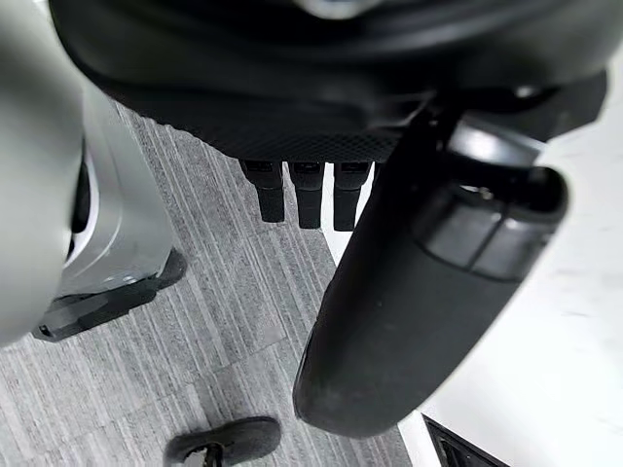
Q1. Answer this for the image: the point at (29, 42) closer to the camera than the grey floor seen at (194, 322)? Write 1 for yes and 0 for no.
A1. 1

